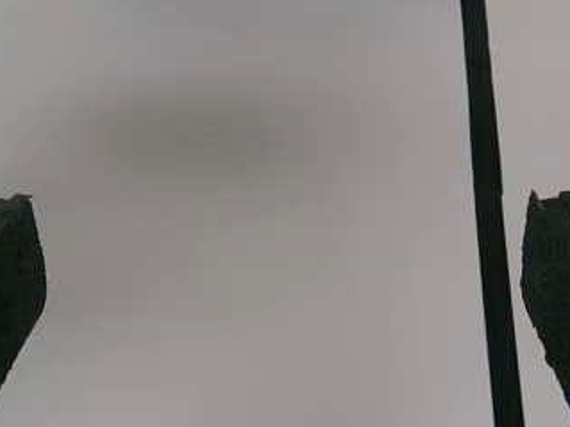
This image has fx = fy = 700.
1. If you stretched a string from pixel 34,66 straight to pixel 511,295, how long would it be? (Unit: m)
They're about 0.364 meters apart.
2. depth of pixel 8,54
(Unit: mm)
I'd say 512 millimeters.
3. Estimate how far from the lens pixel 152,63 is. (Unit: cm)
Maybe 50.5 centimeters.
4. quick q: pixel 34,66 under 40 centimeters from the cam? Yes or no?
no
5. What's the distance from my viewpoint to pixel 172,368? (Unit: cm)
42.8 centimeters or so.
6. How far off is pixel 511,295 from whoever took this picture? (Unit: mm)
Pixel 511,295 sits about 432 millimeters away.
